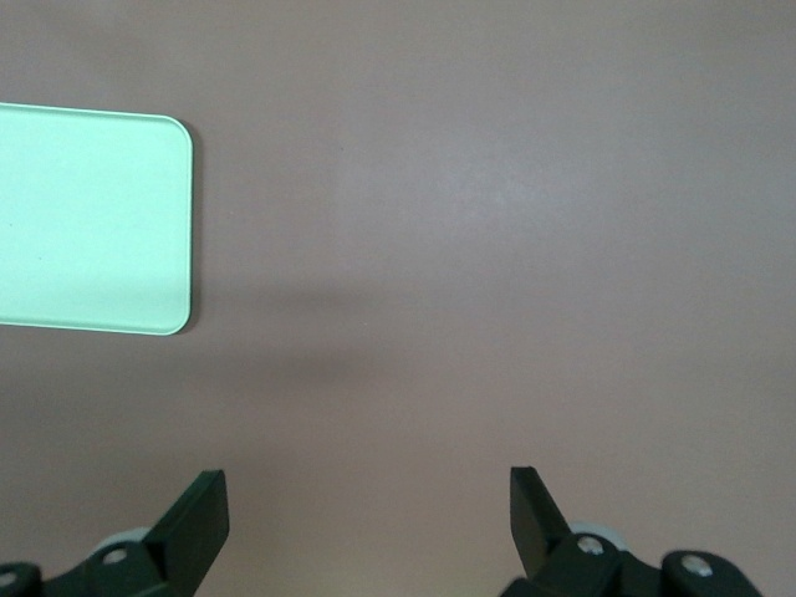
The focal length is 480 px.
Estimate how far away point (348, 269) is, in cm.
60.1
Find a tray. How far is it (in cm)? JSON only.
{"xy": [95, 183], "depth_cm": 58.3}
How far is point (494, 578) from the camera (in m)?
0.661
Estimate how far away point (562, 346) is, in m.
0.614
